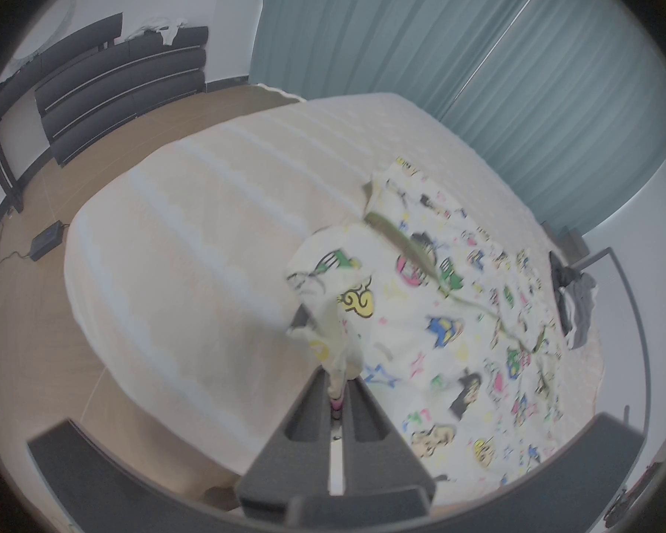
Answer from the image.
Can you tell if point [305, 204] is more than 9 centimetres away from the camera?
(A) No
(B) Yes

(B) Yes

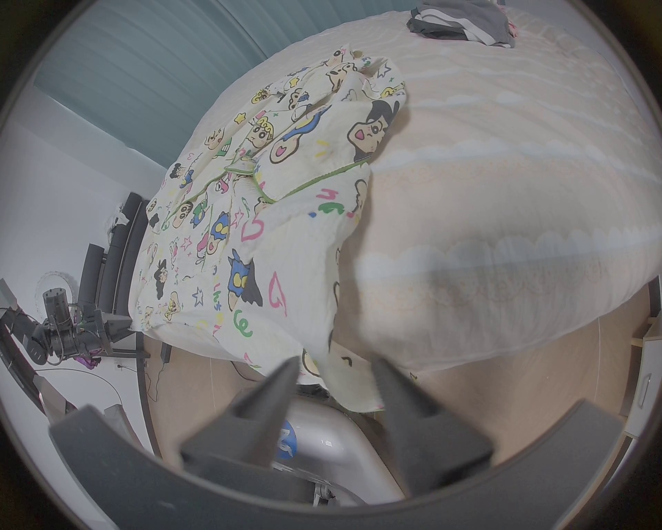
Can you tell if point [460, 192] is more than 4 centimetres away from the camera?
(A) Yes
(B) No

(A) Yes

